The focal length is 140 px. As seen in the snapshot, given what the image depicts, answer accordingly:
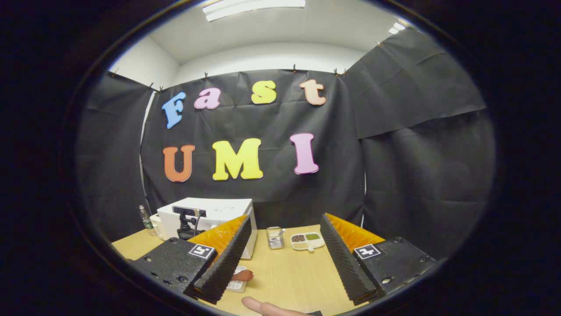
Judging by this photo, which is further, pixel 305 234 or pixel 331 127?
pixel 331 127

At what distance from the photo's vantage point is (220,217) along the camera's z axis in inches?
17.84

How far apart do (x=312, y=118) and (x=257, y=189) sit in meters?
0.684

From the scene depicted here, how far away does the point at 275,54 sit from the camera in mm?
1044

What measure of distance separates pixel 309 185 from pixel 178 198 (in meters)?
0.991

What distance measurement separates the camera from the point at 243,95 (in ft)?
3.139

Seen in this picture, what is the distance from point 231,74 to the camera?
0.963 meters

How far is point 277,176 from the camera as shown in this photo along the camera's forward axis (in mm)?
920

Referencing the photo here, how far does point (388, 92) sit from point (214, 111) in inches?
49.03

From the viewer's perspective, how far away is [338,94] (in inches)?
38.03

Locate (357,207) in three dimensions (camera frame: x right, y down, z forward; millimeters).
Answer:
(559, 389, 875)

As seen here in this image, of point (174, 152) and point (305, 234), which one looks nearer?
point (305, 234)

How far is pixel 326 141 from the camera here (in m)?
0.941

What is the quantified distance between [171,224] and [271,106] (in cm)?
103.5

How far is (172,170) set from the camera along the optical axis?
0.845 metres

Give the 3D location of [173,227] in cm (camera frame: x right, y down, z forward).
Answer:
(-50.0, 34.6, 43.3)

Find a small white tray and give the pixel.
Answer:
[236,285]
